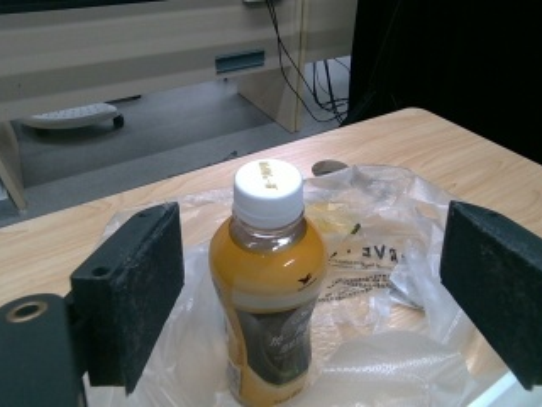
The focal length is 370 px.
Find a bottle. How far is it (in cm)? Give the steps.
Location: (268, 253)
Opposite edges: (217, 290), (324, 273)
Size in pixels = sqrt((324 - 217)**2 + (290 - 273)**2) = 108 px
Real size ~ 5.0 cm
Depth = focal length * real size / size in pixels = 370 * 5.0 / 108 = 17.1 cm
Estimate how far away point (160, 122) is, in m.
1.83
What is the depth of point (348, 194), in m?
0.30
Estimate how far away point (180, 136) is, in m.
1.74
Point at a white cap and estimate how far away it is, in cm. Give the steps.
Location: (268, 200)
Opposite edges: (234, 194), (302, 194)
Size in pixels = 302 - 234 = 68 px
Real size ~ 2.8 cm
Depth = focal length * real size / size in pixels = 370 * 2.8 / 68 = 15.2 cm
